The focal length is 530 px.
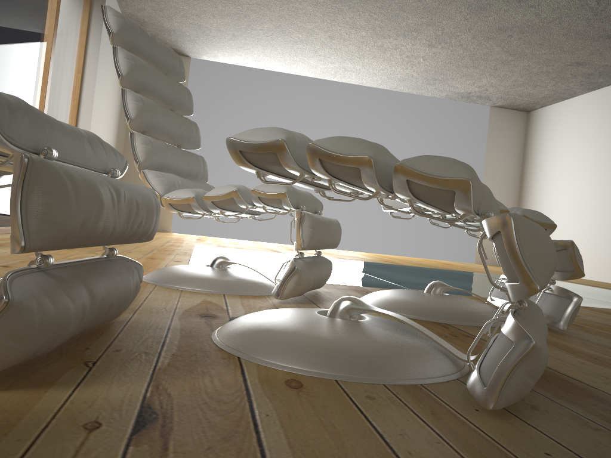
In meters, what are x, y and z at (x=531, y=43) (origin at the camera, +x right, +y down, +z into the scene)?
(2.38, -1.79, 5.56)

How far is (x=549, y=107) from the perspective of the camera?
7.79 meters

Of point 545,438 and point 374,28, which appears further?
point 374,28

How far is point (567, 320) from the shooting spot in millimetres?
1665

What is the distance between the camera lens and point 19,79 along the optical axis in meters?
3.56

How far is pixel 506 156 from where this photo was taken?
823 cm

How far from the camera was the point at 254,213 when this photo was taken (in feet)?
6.96

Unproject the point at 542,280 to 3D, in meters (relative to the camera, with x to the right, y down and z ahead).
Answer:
(0.34, 0.10, 0.75)

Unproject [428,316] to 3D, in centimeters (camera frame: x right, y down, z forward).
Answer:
(39, 33, 167)

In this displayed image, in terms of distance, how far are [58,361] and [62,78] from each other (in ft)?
14.2

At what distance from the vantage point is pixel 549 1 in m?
4.61

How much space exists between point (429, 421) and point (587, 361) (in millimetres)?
750

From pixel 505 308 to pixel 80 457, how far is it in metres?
1.74

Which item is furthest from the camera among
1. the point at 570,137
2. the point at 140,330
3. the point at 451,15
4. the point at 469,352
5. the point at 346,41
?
the point at 570,137

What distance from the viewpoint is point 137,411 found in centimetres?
65

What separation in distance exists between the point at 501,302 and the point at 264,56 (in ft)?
18.5

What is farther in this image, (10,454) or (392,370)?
(392,370)

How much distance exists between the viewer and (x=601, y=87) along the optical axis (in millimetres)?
6758

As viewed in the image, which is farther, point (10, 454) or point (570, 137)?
point (570, 137)

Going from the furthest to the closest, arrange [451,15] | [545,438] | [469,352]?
1. [451,15]
2. [469,352]
3. [545,438]

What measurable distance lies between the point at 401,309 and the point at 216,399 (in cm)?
109

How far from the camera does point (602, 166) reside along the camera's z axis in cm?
660

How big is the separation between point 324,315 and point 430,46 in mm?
5401
